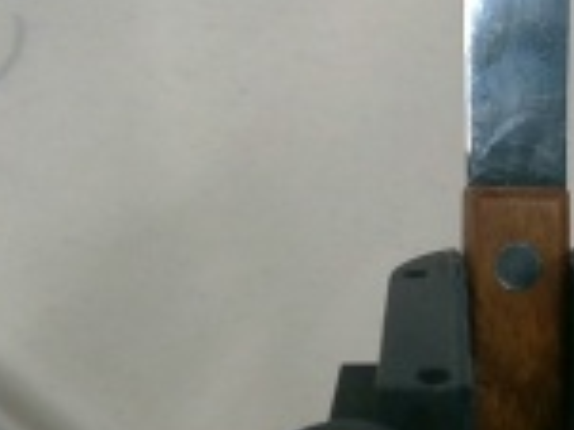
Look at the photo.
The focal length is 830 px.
What's the z-distance of pixel (x=24, y=74) from the camera?
17.1 cm

Quick one: pixel (x=17, y=260) nearer the lens than the knife near (x=518, y=150)?
No

Report the depth value at pixel (x=119, y=119).
17.2 cm

How far from the camera would you say pixel (x=233, y=13) is?
18.6 cm

Less than 31 cm between the lens and pixel (x=260, y=43)?
Yes

Please report the distance between the lens and pixel (x=332, y=55).
18.8 cm

Pixel (x=283, y=173) is how far from the camera?
17.6 cm

